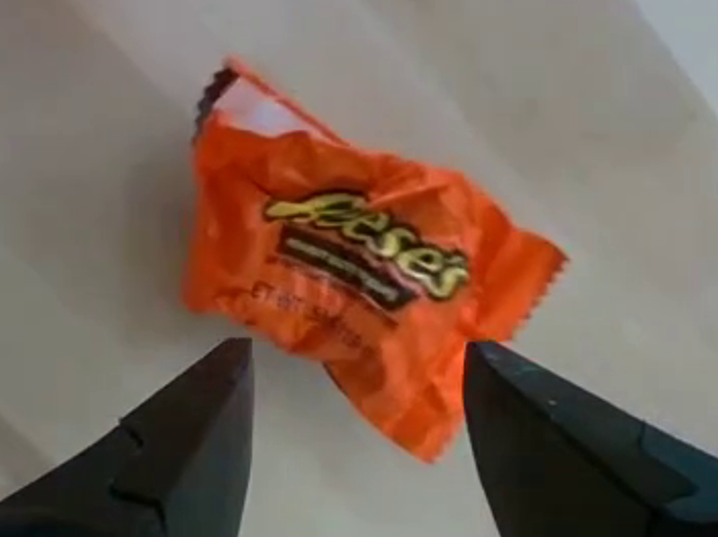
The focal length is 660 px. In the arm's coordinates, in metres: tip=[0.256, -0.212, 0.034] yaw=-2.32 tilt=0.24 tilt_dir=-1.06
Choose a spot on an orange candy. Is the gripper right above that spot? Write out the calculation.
Orange candy: pixel (359, 269)
Spot straight below the gripper: (356, 341)
Error right in the picture: about 0.001 m
Error up in the picture: about 0.014 m
Picture right, in the arm's axes = (cos(yaw), sin(yaw)) = (cos(-2.32), sin(-2.32)) = (-0.681, -0.732)
Picture up, in the arm's axes = (-sin(yaw), cos(yaw)) = (0.732, -0.681)
Move = error right * picture right + error up * picture up = 0.001 * (-0.681, -0.732) + 0.014 * (0.732, -0.681) = (0.010, -0.010) m
Goal = tip + move = (0.256, -0.212) + (0.010, -0.010) = (0.266, -0.222) m
Length of the move = sqrt(0.010^2 + (-0.010)^2) = 0.014 m
Lined up (within 0.02 m)? 0.014 < 0.02, so yes
